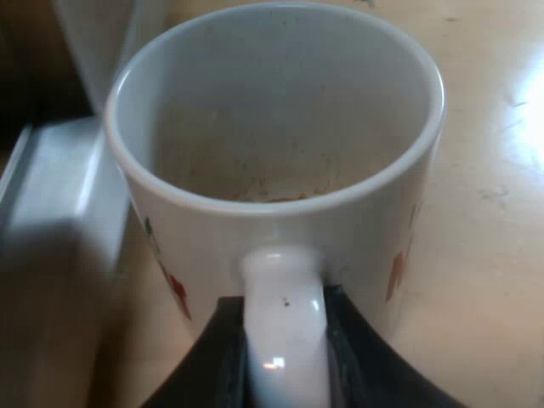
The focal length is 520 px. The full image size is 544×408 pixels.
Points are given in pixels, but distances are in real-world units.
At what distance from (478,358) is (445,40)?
20.7cm

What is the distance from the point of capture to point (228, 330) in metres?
0.090

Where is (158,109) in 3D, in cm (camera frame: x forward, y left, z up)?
(15.1, 3.5, 3.0)

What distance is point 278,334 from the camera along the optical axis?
0.301 ft

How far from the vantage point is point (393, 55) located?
15.2 cm

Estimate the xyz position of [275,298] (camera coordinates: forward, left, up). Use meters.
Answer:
(0.098, 0.001, -0.016)

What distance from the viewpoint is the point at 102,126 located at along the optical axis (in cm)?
18.4

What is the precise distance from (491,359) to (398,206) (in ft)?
0.298

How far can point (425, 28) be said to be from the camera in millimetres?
326

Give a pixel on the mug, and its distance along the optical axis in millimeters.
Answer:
(374,238), 123 millimeters

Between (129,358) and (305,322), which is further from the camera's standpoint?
(129,358)

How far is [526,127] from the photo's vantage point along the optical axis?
26.3 centimetres

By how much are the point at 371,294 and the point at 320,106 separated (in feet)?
0.217

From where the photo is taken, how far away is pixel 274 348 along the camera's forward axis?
0.090 meters

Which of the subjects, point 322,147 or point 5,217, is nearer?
point 5,217

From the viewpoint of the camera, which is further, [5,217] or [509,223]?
[509,223]

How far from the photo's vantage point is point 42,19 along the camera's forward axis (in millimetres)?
167

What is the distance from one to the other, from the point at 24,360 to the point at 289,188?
104mm
